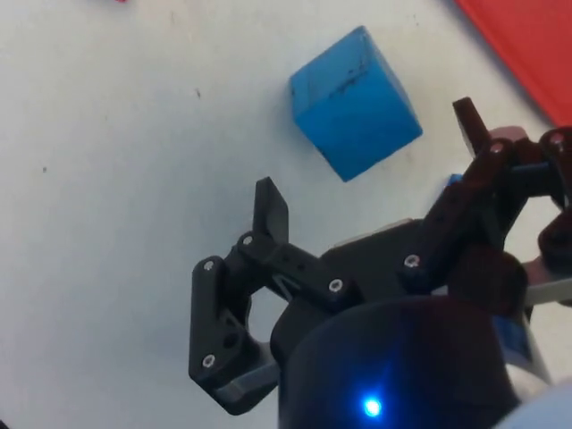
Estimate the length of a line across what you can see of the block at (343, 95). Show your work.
Physical size ~ 6.6 cm
Opposite edges: (318, 56), (382, 158)
Size in pixels = sqrt((382 - 318)**2 + (158 - 56)**2) = 120 px
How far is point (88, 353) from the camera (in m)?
0.457
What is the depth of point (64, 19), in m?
0.287
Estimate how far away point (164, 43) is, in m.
0.296
